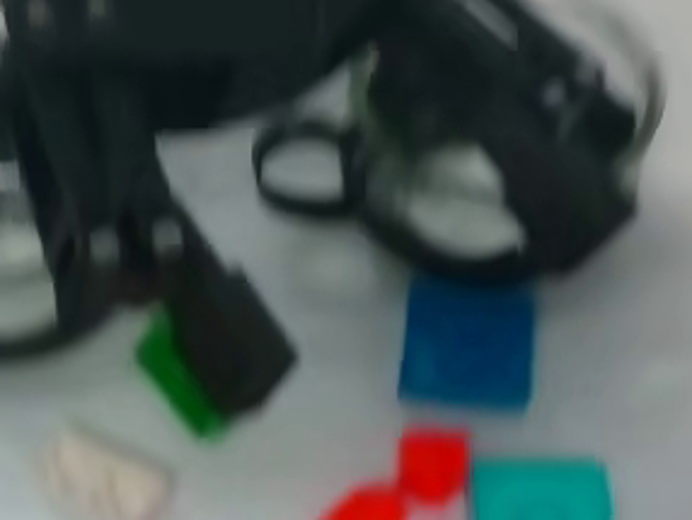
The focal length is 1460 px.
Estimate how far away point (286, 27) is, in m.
0.27
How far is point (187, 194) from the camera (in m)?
0.41
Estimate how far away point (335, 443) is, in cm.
36.5
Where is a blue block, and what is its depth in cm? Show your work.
Pixel: (465, 332)
Edges: (404, 338), (534, 352)
Size in pixels = sqrt((534 - 404)^2 + (352 - 338)^2) = 131 px
Real size ≈ 3.2 cm
Depth = focal length * real size / size in pixels = 1460 * 3.2 / 131 = 35.7 cm
